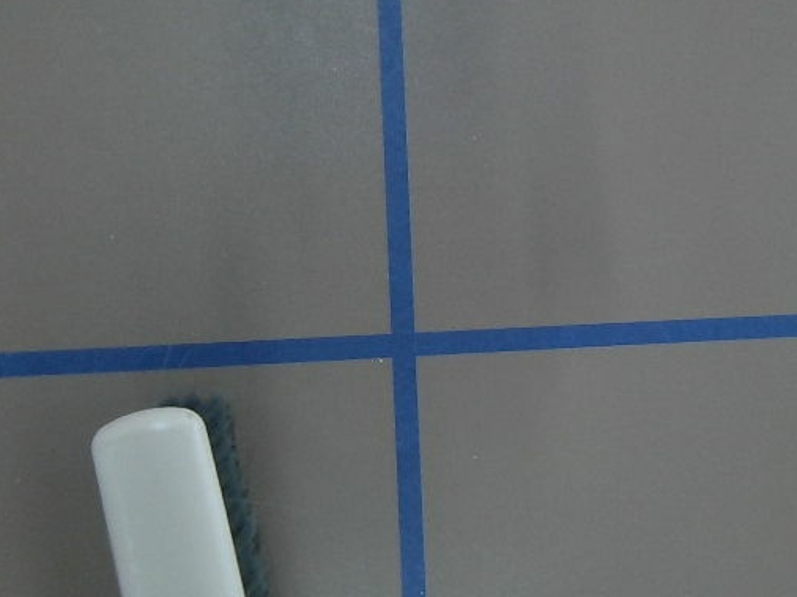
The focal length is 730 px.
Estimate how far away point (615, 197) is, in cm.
30.9
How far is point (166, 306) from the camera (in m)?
0.292
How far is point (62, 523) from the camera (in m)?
0.287
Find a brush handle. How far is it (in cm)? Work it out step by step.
Pixel: (170, 541)
Opposite edges: (118, 578), (233, 553)
Apparent size = √((233 − 118)² + (578 − 553)²) = 118 px
Real size ≈ 3.8 cm
Distance from the camera = focal length × real size ÷ apparent size = 730 × 3.8 ÷ 118 = 23.5 cm
